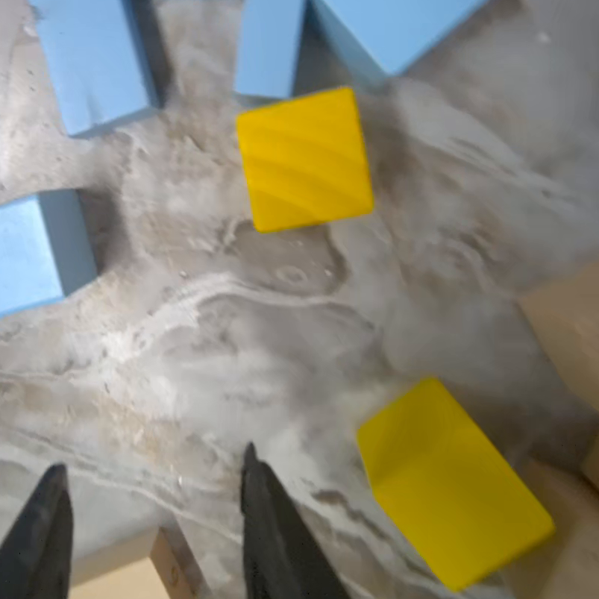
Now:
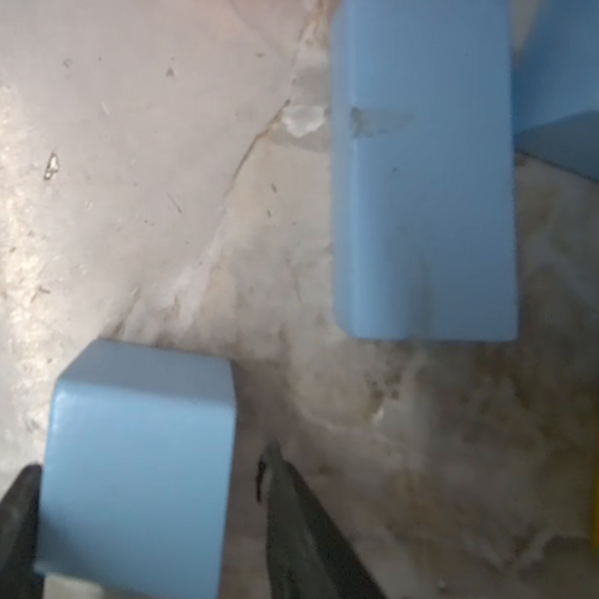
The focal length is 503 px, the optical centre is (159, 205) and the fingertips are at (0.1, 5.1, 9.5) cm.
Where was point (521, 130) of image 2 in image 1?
out of view
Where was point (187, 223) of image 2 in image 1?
out of view
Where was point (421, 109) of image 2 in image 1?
out of view
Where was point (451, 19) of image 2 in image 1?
out of view
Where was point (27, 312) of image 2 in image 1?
out of view
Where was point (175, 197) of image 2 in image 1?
out of view
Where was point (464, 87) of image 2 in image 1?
out of view
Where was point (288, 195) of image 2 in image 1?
[39, 73]
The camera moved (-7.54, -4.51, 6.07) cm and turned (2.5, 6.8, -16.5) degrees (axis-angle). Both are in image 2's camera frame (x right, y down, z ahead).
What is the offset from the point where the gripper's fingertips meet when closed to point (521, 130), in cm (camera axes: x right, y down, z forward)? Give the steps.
In image 1: out of view, so can't triangulate
Depth by eye ≈ 9.3 cm
Right of the camera = (x - centre x) · depth / focal length = (521 - 159) · 9.3 / 503 = 6.7 cm
Down from the camera = (y - centre y) · depth / focal length = (130 - 205) · 9.3 / 503 = -1.4 cm
Offset = (right, down, depth) - fingertips = (6.7, -1.4, 9.3) - (0.1, 5.1, 9.5) = (6.6, -6.5, -0.2) cm
Between the fingers? no
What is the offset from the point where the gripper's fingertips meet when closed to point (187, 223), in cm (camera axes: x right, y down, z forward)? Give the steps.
In image 1: out of view, so can't triangulate
Depth by eye ≈ 10.9 cm
Right of the camera = (x - centre x) · depth / focal length = (187 - 159) · 10.9 / 503 = 0.6 cm
Down from the camera = (y - centre y) · depth / focal length = (223 - 205) · 10.9 / 503 = 0.4 cm
Offset = (right, down, depth) - fingertips = (0.6, 0.4, 10.9) - (0.1, 5.1, 9.5) = (0.5, -4.7, 1.4) cm
Between the fingers? no
